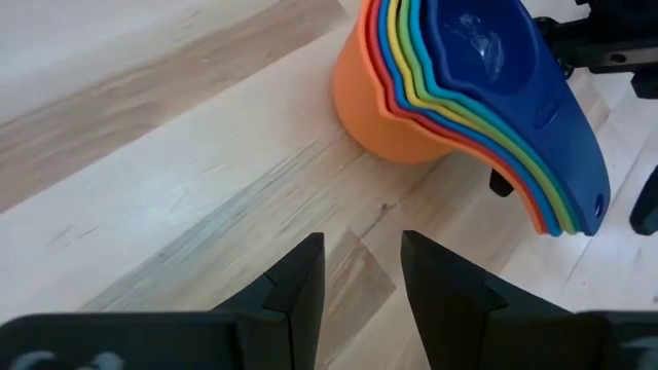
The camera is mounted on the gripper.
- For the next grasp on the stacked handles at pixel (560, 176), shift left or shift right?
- right
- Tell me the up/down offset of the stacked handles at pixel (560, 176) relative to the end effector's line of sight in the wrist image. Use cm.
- up 1.1 centimeters
